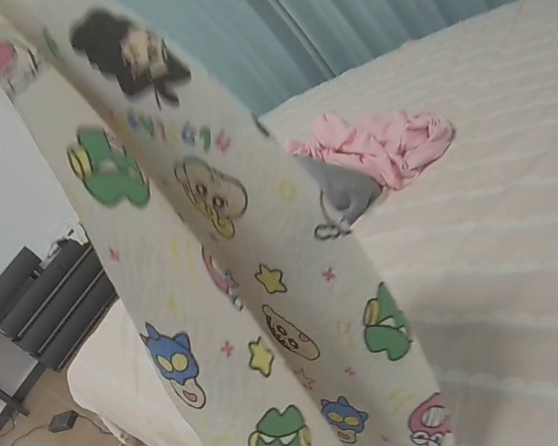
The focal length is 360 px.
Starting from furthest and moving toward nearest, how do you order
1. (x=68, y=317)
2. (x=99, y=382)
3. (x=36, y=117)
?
(x=68, y=317) > (x=99, y=382) > (x=36, y=117)

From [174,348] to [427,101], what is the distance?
911 millimetres

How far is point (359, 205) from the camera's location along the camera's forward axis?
0.687 meters

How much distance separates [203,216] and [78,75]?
0.356ft

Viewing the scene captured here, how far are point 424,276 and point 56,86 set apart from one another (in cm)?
47.8

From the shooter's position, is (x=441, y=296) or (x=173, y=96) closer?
(x=173, y=96)

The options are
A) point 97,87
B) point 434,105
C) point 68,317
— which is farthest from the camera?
point 68,317

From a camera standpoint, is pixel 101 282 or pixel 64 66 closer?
pixel 64 66

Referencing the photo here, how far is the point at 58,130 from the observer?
0.166 meters

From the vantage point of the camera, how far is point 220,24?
73.68 inches

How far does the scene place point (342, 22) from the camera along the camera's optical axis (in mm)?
1703

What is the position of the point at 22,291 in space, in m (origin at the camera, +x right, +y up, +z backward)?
(-1.654, -0.389, -1.973)

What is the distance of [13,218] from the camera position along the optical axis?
89.94 inches

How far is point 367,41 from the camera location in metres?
1.725

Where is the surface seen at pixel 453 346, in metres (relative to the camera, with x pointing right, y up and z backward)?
(0.200, -0.122, -0.400)

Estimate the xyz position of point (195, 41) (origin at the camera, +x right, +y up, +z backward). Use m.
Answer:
(-0.391, 1.014, -1.992)

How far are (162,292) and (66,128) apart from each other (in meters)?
0.100

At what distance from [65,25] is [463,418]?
43.8 cm

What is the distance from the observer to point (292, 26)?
1771 millimetres

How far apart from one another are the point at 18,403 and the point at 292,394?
270.1 cm

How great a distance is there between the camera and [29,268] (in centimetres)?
203.0

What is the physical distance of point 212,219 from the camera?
8.65 inches

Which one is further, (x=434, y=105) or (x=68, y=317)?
(x=68, y=317)
